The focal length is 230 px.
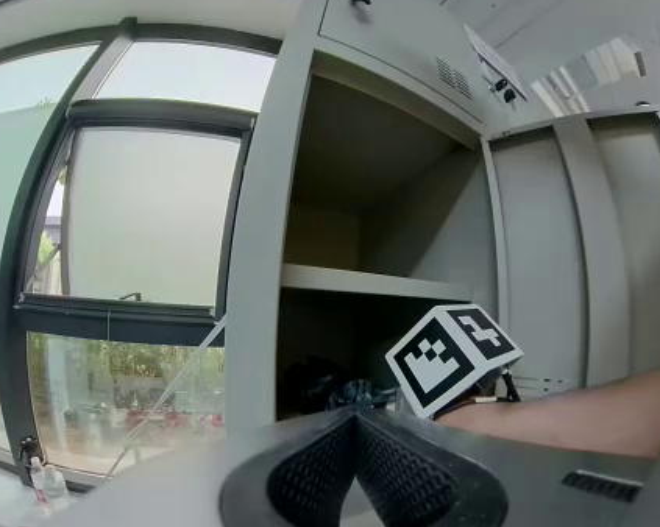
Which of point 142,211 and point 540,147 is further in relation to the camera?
point 142,211

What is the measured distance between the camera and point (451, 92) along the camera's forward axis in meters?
0.283

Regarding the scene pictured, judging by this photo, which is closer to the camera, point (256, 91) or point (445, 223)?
point (445, 223)

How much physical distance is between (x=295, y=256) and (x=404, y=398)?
468 millimetres

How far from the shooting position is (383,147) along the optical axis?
364 mm

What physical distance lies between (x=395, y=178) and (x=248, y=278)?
0.405 m

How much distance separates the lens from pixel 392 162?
0.405 m

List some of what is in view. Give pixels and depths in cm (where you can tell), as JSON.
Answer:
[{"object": "locker", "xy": [261, 264], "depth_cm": 14.6}, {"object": "large window", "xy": [131, 231]}]

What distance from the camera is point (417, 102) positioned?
257 millimetres

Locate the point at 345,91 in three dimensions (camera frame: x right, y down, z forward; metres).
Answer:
(0.015, -0.207, 0.256)

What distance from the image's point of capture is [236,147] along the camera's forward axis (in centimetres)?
99.2

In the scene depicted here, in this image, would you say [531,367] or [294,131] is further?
[531,367]

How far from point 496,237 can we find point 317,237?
441 millimetres

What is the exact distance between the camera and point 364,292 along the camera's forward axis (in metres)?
0.231

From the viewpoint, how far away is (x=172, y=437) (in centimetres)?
82.6

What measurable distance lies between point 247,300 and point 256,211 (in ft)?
0.188

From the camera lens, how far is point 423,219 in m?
0.419

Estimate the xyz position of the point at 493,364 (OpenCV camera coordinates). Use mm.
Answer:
(106, 63, 122)
